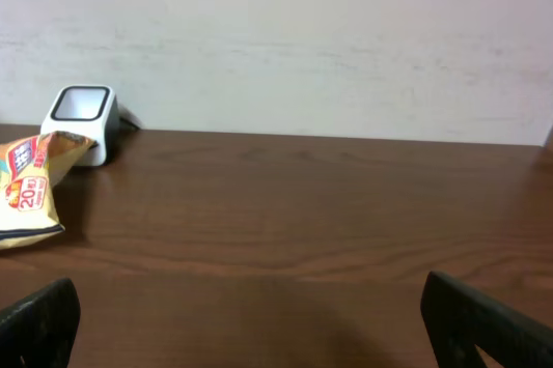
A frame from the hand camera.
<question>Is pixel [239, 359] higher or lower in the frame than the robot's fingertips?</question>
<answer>Lower</answer>
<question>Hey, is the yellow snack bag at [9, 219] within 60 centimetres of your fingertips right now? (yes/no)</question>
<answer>Yes</answer>
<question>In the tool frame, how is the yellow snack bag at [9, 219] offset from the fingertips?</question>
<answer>21.4 centimetres left, 8.2 centimetres down, 18.8 centimetres forward</answer>
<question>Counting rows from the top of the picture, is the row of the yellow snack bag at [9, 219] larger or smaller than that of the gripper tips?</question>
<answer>Smaller</answer>
